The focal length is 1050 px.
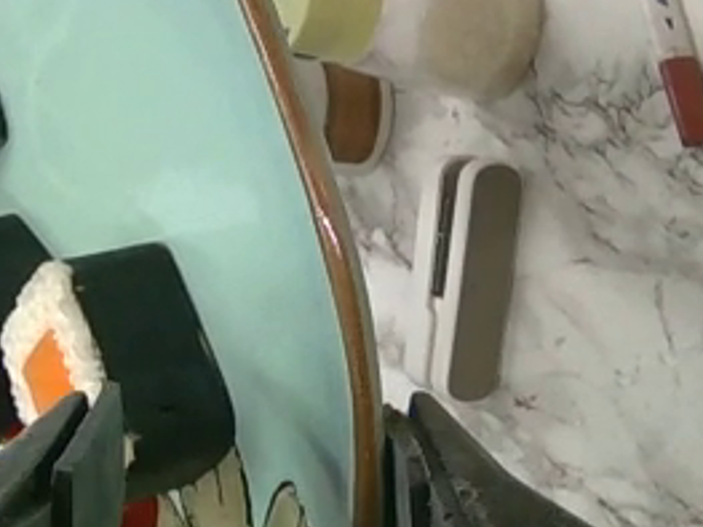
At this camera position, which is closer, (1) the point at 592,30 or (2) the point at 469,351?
(1) the point at 592,30

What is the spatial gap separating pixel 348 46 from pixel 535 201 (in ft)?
0.337

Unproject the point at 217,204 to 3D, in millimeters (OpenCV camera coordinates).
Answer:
(-22, -9, 169)

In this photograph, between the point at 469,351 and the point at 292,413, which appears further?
the point at 469,351

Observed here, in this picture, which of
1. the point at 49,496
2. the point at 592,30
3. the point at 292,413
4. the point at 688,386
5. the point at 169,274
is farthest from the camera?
the point at 592,30

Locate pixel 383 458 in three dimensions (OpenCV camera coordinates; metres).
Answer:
(0.004, 0.024, 0.131)

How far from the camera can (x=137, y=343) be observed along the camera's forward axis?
17.4 cm

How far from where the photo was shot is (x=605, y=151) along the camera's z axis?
41.2cm

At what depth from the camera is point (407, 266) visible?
52.7 centimetres

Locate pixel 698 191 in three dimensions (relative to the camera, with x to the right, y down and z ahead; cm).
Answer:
(12.1, -2.5, 37.1)

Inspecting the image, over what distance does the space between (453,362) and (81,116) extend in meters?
0.272

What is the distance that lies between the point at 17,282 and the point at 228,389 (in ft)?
0.211

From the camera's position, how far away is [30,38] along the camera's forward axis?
0.694 ft

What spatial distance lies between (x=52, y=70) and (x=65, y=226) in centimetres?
3.2

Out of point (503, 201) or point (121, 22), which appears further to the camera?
point (503, 201)

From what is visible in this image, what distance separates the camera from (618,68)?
40.6 centimetres

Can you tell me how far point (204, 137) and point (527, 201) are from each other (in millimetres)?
299

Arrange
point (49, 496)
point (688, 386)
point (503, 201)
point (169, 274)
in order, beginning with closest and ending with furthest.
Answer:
point (49, 496) → point (169, 274) → point (688, 386) → point (503, 201)

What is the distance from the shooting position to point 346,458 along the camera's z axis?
0.464 ft

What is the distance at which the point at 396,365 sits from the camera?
1.758 ft

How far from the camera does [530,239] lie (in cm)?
44.8

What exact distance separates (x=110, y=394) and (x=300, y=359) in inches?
1.14

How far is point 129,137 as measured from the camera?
0.191 metres
